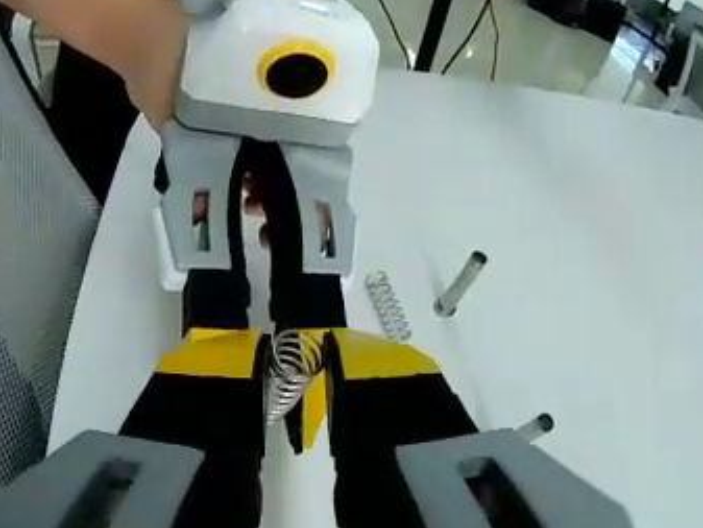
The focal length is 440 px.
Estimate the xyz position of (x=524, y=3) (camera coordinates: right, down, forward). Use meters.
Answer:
(2.044, -2.697, 4.014)

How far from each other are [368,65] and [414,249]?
234mm

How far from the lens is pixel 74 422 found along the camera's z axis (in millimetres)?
200

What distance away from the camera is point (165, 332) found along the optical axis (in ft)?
0.84

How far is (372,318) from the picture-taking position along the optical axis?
307mm

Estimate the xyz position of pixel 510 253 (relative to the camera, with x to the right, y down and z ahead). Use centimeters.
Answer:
(14.5, -0.4, 39.1)

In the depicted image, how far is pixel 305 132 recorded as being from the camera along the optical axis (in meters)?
0.17

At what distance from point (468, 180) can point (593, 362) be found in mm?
229

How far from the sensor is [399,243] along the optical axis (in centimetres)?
36.4

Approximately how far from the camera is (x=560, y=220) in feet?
1.47

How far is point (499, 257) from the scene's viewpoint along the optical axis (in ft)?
1.26

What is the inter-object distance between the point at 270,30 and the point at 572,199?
1.518ft

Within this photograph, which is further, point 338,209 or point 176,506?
point 338,209

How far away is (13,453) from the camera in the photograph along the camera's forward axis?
0.605 ft

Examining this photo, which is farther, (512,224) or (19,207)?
(512,224)

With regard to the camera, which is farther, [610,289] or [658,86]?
[658,86]

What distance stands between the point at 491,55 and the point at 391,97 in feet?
8.33
